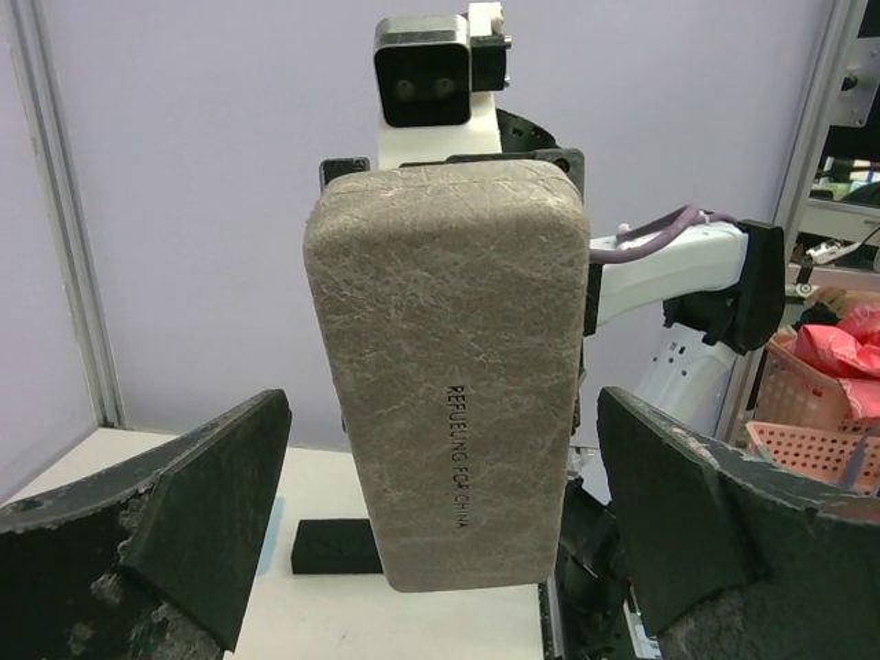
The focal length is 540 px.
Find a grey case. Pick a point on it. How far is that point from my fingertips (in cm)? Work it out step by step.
Where the fingertips would meet: pixel (439, 398), depth: about 14.9 cm
Grey case: pixel (447, 268), depth: about 11.9 cm
Forward = object depth - fingertip depth = 11.9 - 14.9 = -3.0 cm
Right of the fingertips: about 0.2 cm
Down from the fingertips: about -3.2 cm
Straight-line distance = sqrt(forward^2 + right^2 + down^2) = sqrt((-3.0)^2 + 0.2^2 + (-3.2)^2) = 4.4 cm
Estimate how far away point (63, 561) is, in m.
0.061
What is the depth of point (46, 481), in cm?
74.2
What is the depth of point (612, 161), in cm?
71.8
